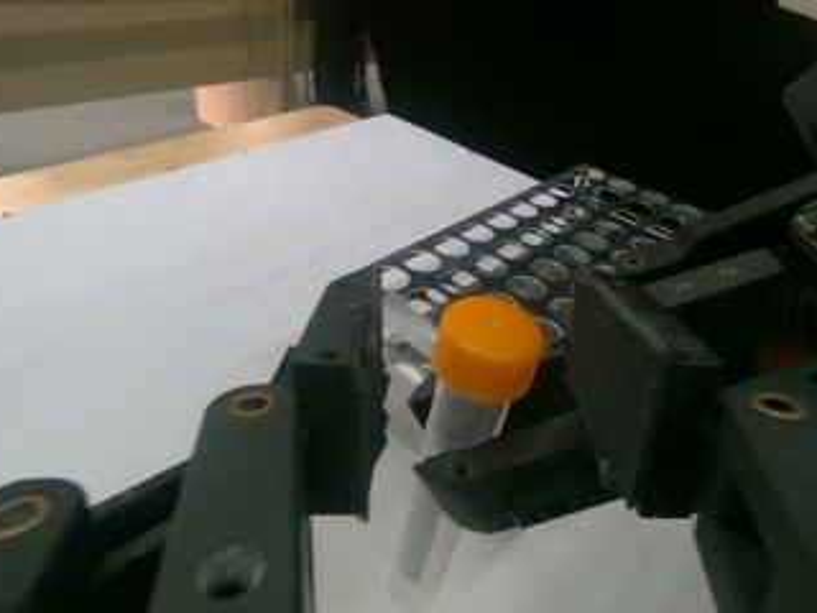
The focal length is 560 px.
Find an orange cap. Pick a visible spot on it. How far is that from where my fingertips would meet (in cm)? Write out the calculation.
Where the fingertips would meet: pixel (471, 338), depth: about 11.2 cm
Orange cap: pixel (491, 338), depth: about 10.4 cm
Forward = object depth - fingertip depth = 10.4 - 11.2 = -0.8 cm
Right of the fingertips: about 0.3 cm
Down from the fingertips: about 0.0 cm
Total distance = sqrt(forward^2 + right^2 + down^2) = sqrt((-0.8)^2 + 0.3^2 + 0.0^2) = 0.9 cm
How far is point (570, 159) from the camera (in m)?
1.174
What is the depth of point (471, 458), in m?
0.114
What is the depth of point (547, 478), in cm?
11.0
